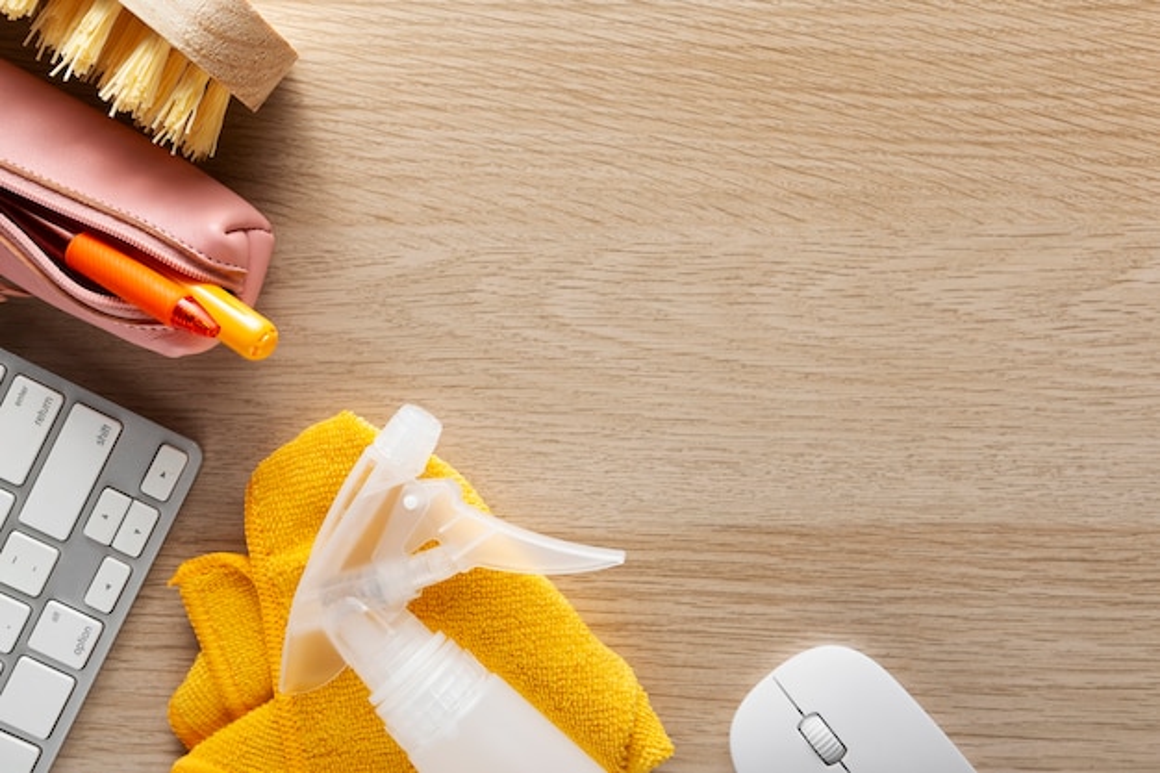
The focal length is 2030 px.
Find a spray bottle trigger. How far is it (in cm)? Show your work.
Position in the image: (479, 536)
Opposite edges: (391, 516), (621, 562)
Size in pixels = √((621 - 391)² + (562 - 516)²) = 235 px
Physical size ≈ 6.4 cm
Distance from the camera = focal length · physical size / size in pixels = 2030 · 6.4 / 235 = 55.3 cm
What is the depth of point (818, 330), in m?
0.575
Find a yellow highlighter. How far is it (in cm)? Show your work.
Position in the image: (234, 319)
Opposite edges: (167, 273), (271, 353)
Size in pixels = √((271 - 167)² + (353 - 273)²) = 131 px
Physical size ≈ 3.4 cm
Distance from the camera = focal length · physical size / size in pixels = 2030 · 3.4 / 131 = 52.7 cm
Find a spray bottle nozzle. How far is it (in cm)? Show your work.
Position in the image: (403, 547)
Opposite edges: (291, 607), (621, 551)
Size in pixels = √((621 - 291)² + (607 - 551)²) = 335 px
Physical size ≈ 9.1 cm
Distance from the camera = focal length · physical size / size in pixels = 2030 · 9.1 / 335 = 55.1 cm
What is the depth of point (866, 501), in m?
0.579
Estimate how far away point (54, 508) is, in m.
0.574
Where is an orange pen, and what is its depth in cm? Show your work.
Position in the image: (138, 286)
Opposite edges: (69, 243), (217, 332)
Size in pixels = √((217 - 69)² + (332 - 243)²) = 173 px
Physical size ≈ 4.6 cm
Distance from the camera = focal length · physical size / size in pixels = 2030 · 4.6 / 173 = 54.0 cm
